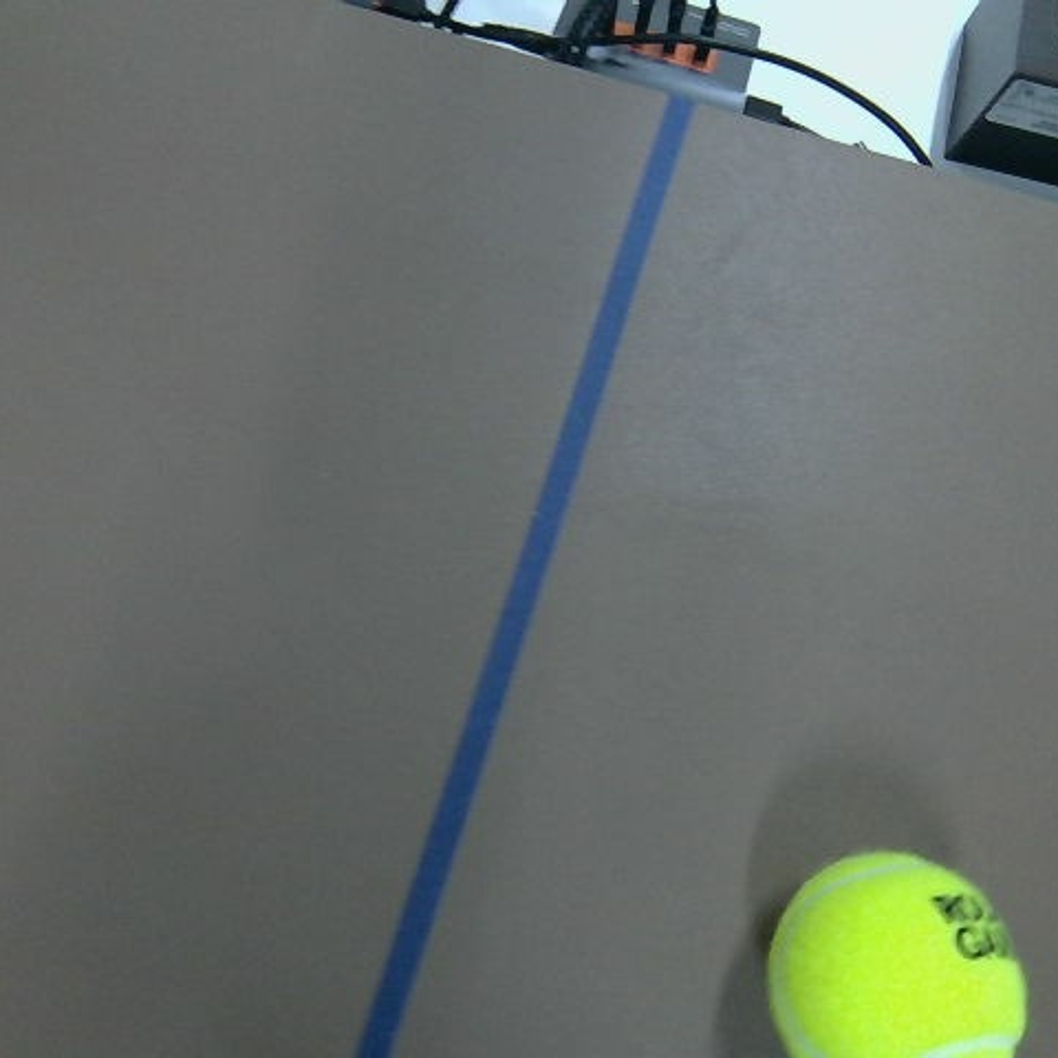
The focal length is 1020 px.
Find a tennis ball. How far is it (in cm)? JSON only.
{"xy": [893, 964], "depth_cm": 26.2}
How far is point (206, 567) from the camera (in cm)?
32.9
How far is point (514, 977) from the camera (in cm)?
31.0
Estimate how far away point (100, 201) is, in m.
0.352
